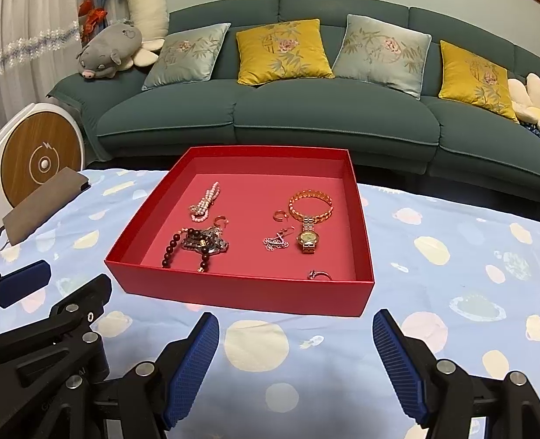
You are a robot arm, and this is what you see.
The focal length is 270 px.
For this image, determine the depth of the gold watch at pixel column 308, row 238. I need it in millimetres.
That's 279 millimetres.

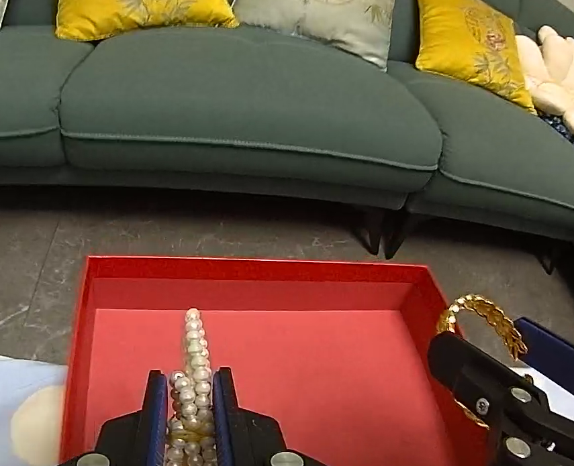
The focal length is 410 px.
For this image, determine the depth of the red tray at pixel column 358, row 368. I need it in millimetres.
That's 274 millimetres.

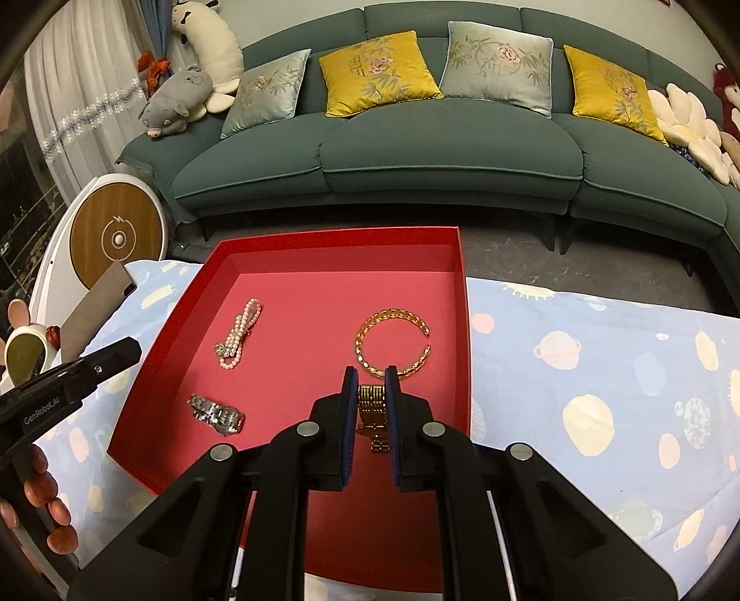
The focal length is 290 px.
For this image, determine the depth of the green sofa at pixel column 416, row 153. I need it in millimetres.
That's 626 millimetres.

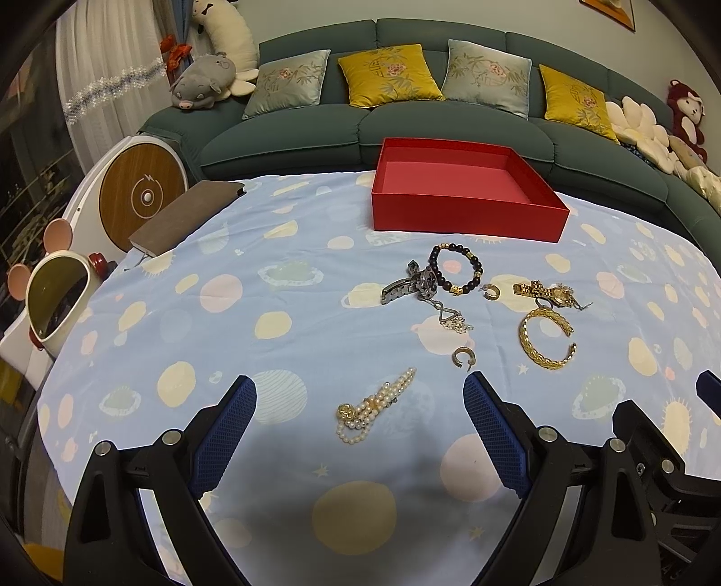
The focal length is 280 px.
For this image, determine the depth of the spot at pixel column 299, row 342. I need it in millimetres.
That's 227 millimetres.

